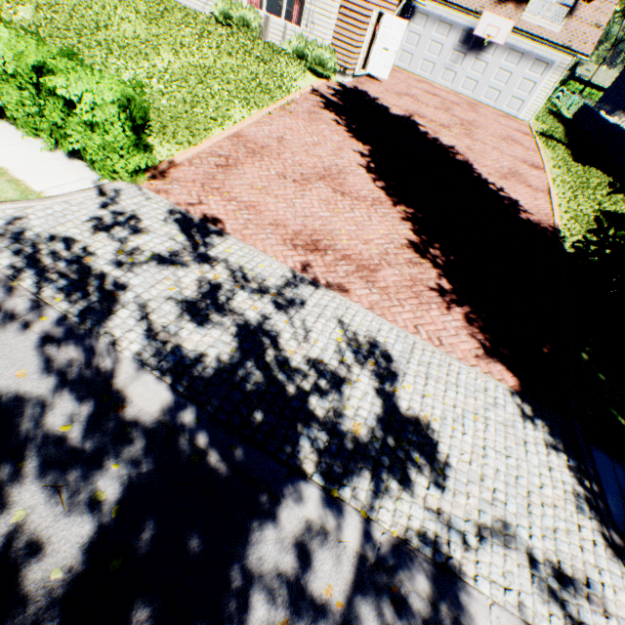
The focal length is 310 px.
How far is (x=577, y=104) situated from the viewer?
2872 centimetres

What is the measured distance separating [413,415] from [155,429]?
3.54 m

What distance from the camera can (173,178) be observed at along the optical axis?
7.30 meters

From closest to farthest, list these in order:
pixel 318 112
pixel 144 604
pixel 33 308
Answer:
pixel 144 604 → pixel 33 308 → pixel 318 112

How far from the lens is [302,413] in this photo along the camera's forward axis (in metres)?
4.28

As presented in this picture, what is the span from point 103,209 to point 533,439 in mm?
8610

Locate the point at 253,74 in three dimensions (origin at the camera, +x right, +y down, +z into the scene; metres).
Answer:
(-2.20, -8.86, 11.64)

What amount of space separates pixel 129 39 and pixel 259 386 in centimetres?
1369

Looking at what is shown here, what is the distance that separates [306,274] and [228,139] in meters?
5.30

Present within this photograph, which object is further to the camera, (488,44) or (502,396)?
(488,44)

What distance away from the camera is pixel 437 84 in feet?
67.5

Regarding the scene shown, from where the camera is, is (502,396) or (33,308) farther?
(502,396)

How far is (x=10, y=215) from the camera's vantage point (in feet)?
17.3

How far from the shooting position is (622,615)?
3686 mm

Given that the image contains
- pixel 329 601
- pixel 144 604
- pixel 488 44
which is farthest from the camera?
pixel 488 44

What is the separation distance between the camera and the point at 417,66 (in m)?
19.9

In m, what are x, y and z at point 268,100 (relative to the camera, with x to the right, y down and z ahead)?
(-1.51, -7.23, 10.64)

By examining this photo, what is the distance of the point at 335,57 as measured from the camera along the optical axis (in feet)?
41.2

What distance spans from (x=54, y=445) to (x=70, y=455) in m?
0.21

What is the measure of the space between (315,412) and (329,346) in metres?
1.22

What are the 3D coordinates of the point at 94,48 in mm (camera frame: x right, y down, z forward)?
(-7028, -8506, 10062)

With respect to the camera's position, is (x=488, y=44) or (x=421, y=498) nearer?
(x=421, y=498)

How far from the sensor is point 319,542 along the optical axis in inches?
133
